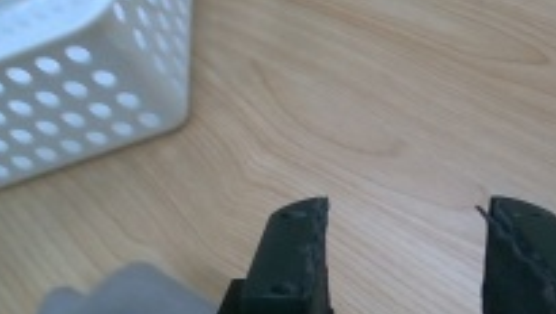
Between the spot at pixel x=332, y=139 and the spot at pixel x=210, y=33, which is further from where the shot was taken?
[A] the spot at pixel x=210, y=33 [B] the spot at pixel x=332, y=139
[A] the spot at pixel x=210, y=33
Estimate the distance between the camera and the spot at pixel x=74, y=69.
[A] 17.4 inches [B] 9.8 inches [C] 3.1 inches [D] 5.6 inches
[B] 9.8 inches
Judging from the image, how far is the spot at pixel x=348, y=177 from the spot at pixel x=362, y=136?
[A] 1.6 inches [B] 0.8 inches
[B] 0.8 inches
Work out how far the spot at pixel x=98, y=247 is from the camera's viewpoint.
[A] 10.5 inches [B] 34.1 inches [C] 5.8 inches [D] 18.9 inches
[A] 10.5 inches
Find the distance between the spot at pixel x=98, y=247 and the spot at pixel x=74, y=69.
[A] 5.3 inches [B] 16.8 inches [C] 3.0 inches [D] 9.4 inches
[C] 3.0 inches
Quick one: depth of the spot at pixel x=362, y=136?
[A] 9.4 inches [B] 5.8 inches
[A] 9.4 inches
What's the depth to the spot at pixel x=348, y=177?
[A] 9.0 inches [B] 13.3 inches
[A] 9.0 inches
